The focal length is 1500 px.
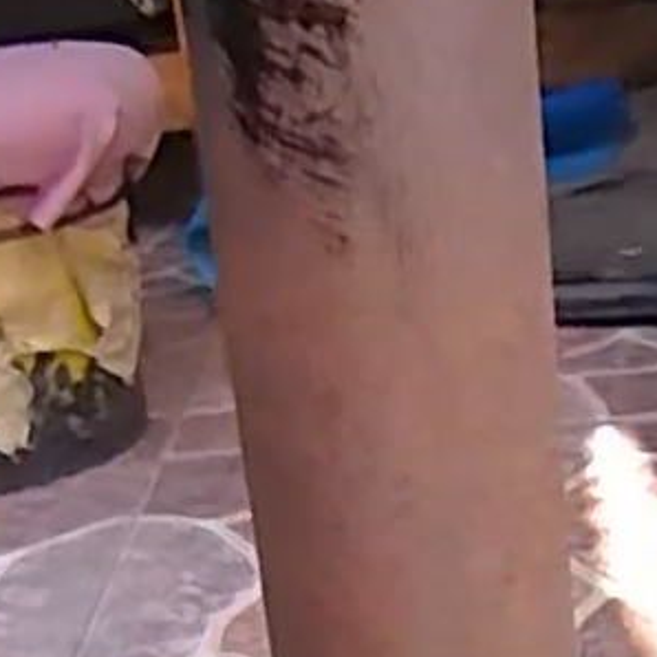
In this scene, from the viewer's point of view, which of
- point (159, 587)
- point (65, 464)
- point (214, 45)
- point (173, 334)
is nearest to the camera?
point (214, 45)

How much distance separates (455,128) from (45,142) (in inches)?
26.81

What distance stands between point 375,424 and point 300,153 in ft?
0.146

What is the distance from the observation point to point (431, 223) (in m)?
0.235

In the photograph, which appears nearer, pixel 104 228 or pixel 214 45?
pixel 214 45

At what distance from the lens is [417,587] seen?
25.1 centimetres

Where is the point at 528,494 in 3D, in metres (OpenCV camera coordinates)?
(0.033, 0.028, 0.252)

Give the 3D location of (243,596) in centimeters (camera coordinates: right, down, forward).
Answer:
(-4.2, 13.4, 74.2)

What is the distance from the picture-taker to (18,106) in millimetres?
912

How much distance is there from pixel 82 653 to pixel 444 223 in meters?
0.527

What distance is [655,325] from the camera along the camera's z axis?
1.088m

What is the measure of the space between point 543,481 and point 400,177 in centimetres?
6.0

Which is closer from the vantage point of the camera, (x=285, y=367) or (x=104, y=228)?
(x=285, y=367)

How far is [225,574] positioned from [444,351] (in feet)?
1.832

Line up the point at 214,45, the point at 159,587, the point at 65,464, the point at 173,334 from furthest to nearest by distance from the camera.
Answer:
1. the point at 173,334
2. the point at 65,464
3. the point at 159,587
4. the point at 214,45

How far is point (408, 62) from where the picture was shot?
0.231 metres

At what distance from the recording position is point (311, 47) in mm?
231

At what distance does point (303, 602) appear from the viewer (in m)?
0.259

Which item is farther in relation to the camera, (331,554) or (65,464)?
(65,464)

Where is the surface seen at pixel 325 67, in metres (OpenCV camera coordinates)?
(-0.001, -0.039, 0.231)

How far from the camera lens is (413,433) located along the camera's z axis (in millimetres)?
243

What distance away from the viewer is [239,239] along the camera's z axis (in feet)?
0.827

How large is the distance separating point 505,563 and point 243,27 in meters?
0.096
